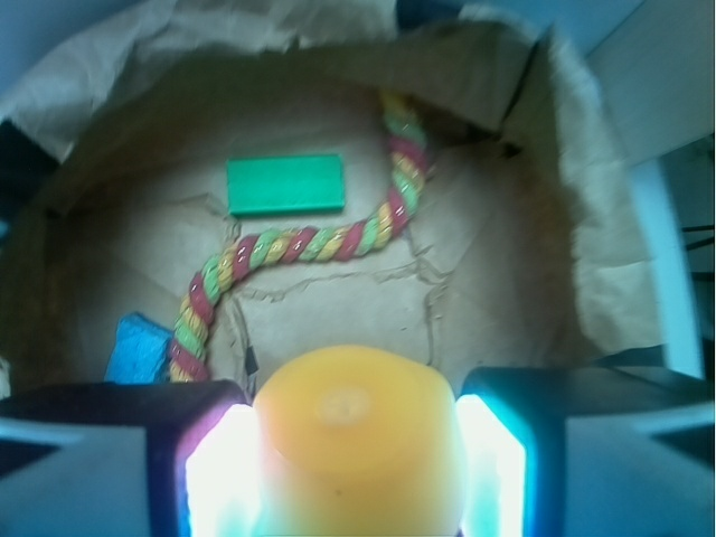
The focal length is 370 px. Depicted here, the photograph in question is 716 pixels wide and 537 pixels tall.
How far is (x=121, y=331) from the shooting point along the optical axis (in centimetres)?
18.4

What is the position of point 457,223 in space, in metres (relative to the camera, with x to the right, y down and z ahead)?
(0.068, -0.029, 0.214)

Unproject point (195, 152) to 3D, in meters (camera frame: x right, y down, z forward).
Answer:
(-0.081, -0.067, 0.202)

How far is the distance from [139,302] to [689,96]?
301mm

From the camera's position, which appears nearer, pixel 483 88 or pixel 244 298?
pixel 483 88

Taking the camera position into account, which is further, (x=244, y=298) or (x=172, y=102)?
(x=244, y=298)

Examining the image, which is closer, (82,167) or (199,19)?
(199,19)

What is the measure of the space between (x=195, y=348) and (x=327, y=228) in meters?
0.092

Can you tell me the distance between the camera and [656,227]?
0.222 metres

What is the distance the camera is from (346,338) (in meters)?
0.209

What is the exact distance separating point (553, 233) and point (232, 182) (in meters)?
0.173

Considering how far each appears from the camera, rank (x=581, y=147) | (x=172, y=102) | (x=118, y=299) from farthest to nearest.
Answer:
(x=118, y=299)
(x=172, y=102)
(x=581, y=147)

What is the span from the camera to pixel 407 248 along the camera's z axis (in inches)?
8.42

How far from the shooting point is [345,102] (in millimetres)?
202

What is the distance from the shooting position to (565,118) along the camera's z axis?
0.320 feet

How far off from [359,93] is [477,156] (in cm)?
7.6

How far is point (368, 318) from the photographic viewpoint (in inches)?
8.29

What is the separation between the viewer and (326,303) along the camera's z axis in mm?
210

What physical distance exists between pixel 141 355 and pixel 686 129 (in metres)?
0.295

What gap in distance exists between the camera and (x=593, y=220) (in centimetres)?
10.6

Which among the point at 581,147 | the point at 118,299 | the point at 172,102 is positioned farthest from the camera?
the point at 118,299

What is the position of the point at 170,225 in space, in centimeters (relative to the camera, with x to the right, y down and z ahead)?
(-9.6, -2.7, 20.5)

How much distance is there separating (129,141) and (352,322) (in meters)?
0.150
